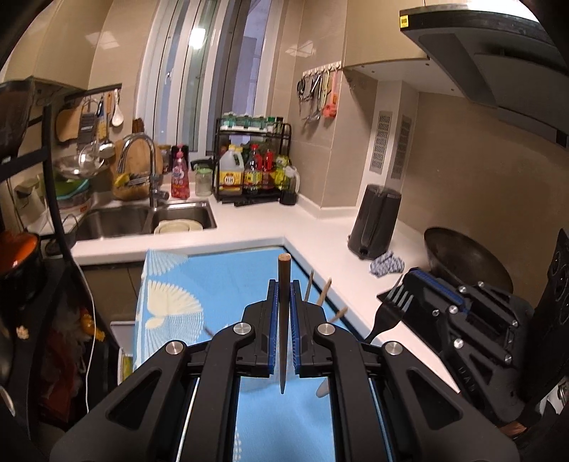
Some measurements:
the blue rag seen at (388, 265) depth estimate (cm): 67
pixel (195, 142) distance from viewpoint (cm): 113
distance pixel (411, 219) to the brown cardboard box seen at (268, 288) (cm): Not in this picture.
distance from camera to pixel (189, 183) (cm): 112
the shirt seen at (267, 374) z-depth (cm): Not in view.
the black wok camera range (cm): 54
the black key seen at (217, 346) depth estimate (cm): Not in the image.
